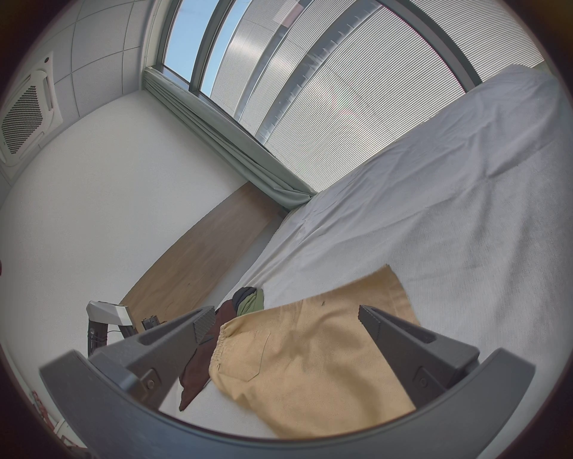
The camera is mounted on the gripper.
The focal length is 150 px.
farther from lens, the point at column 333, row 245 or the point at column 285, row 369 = The point at column 333, row 245
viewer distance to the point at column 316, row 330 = 0.225 metres
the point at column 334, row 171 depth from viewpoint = 1.057 metres
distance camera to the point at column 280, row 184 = 1.204 metres
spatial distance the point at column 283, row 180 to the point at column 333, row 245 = 0.900 metres
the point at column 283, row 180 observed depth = 1.192 metres
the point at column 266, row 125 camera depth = 1.062 metres
